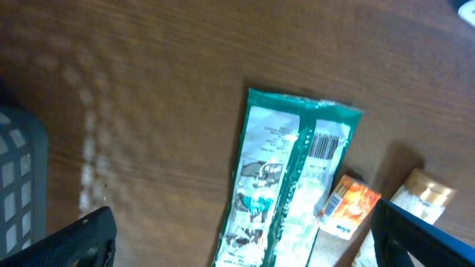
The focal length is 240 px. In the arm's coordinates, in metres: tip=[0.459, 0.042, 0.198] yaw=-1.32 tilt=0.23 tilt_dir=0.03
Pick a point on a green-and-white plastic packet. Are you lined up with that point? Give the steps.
Green-and-white plastic packet: pixel (297, 129)
Where the gripper would land: (229, 124)
Gap right in the picture ≈ 0.080 m
Gap up in the picture ≈ -0.003 m
Picture right, in the arm's axes = (cos(yaw), sin(yaw)) = (cos(-1.32), sin(-1.32)) = (0.248, -0.969)
Picture up, in the arm's axes = (-sin(yaw), cos(yaw)) = (0.969, 0.248)
Move = gap right · picture right + gap up · picture up = 0.080 · (0.248, -0.969) + (-0.003) · (0.969, 0.248) = (0.017, -0.078) m
Target = tip + move = (0.459, 0.042) + (0.017, -0.078) = (0.476, -0.036) m
Length of the move = √(0.017² + (-0.078)²) = 0.080 m
Lined up (within 0.02 m)? 0.080 ≥ 0.02, so no
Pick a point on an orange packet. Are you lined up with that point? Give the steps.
Orange packet: pixel (352, 200)
Where the gripper would land: (229, 124)
Gap right in the picture ≈ 0.152 m
Gap up in the picture ≈ -0.091 m
Picture right, in the arm's axes = (cos(yaw), sin(yaw)) = (cos(-1.32), sin(-1.32)) = (0.248, -0.969)
Picture up, in the arm's axes = (-sin(yaw), cos(yaw)) = (0.969, 0.248)
Move = gap right · picture right + gap up · picture up = 0.152 · (0.248, -0.969) + (-0.091) · (0.969, 0.248) = (-0.050, -0.170) m
Target = tip + move = (0.459, 0.042) + (-0.050, -0.170) = (0.409, -0.128) m
Length of the move = √((-0.050)² + (-0.170)²) = 0.177 m
Lined up (within 0.02 m)? 0.177 ≥ 0.02, so no
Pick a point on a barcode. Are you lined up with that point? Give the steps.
Barcode: pixel (323, 145)
Where the gripper would land: (229, 124)
Gap right in the picture ≈ 0.114 m
Gap up in the picture ≈ -0.023 m
Picture right, in the arm's axes = (cos(yaw), sin(yaw)) = (cos(-1.32), sin(-1.32)) = (0.248, -0.969)
Picture up, in the arm's axes = (-sin(yaw), cos(yaw)) = (0.969, 0.248)
Move = gap right · picture right + gap up · picture up = 0.114 · (0.248, -0.969) + (-0.023) · (0.969, 0.248) = (0.006, -0.116) m
Target = tip + move = (0.459, 0.042) + (0.006, -0.116) = (0.465, -0.074) m
Length of the move = √(0.006² + (-0.116)²) = 0.116 m
Lined up (within 0.02 m)? 0.116 ≥ 0.02, so no
